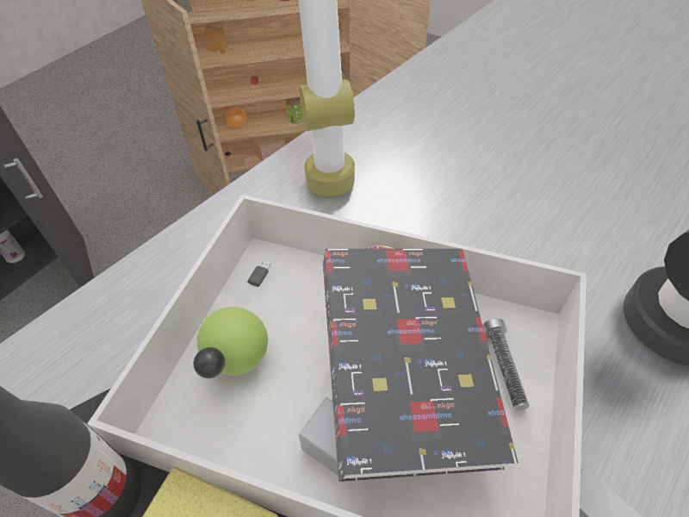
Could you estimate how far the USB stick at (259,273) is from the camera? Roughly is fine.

Approximately 60 centimetres.

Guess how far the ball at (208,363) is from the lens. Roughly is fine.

Approximately 45 centimetres.

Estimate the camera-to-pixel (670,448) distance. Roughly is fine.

Pixel (670,448) sits about 48 centimetres away.

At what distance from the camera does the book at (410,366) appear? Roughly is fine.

Around 43 centimetres.

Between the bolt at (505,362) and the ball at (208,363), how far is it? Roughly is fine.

~30 centimetres

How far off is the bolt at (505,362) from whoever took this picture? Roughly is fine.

Approximately 51 centimetres.

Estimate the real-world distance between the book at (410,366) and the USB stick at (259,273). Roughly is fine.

Around 25 centimetres.

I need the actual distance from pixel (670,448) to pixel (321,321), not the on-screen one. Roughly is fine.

I get 37 centimetres.

